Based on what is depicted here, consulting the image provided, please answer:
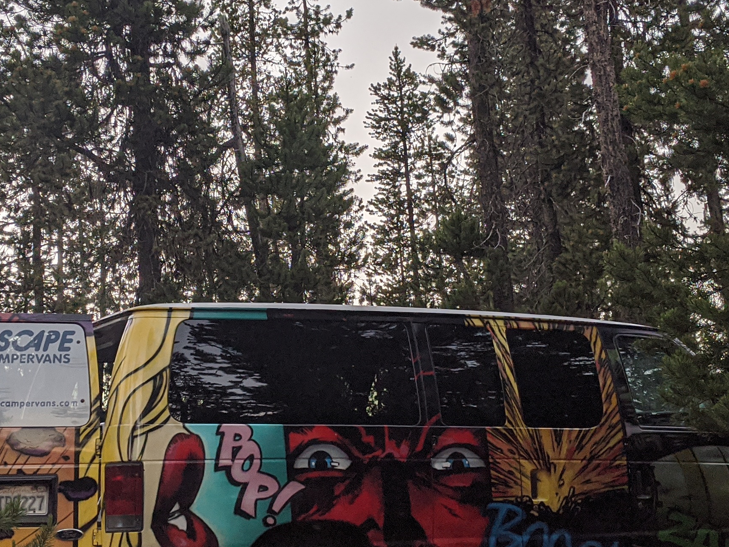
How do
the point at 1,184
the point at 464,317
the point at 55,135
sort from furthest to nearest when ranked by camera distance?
the point at 1,184
the point at 55,135
the point at 464,317

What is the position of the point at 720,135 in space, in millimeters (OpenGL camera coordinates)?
(2079, 807, -6611)

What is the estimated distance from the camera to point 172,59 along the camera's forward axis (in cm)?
2019

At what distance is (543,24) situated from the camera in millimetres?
22697

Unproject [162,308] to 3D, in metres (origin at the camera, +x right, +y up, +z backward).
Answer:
(-1.22, -0.21, -6.70)

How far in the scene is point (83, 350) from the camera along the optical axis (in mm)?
6696

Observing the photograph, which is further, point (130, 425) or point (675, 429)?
point (675, 429)

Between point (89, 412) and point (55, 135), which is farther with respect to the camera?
point (55, 135)

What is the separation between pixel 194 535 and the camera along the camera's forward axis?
6.37 meters

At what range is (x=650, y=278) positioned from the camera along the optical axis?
24.8ft

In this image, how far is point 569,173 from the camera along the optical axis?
19.6 metres

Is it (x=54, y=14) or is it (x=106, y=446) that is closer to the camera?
(x=106, y=446)

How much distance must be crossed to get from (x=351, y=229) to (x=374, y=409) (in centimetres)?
2233

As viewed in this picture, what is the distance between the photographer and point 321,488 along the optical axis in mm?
6772

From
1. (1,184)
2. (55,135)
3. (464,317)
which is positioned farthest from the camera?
(1,184)

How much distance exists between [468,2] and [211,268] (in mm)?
7120

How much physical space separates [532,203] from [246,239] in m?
5.11

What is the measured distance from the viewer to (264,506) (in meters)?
6.61

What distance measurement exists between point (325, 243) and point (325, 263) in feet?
1.15

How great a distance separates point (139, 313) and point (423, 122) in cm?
3216

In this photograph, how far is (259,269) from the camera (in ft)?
63.2

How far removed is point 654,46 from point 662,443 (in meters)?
3.85

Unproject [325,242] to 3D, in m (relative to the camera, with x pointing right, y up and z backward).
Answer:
(-0.70, 0.55, -19.64)
